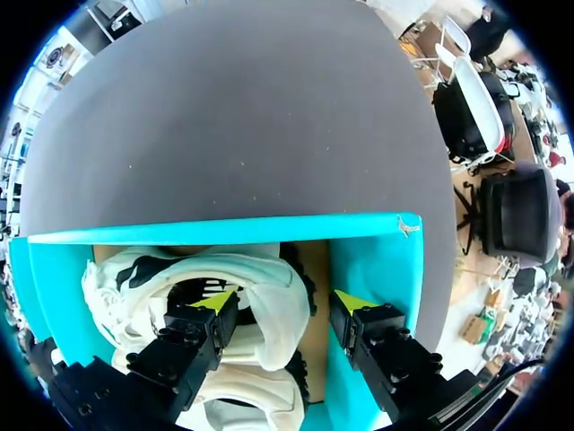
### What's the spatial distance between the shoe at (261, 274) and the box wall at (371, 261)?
6.6 cm or so.

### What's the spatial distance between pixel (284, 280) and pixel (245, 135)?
17.0 cm or so.

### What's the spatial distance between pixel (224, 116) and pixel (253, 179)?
9.3 cm or so.

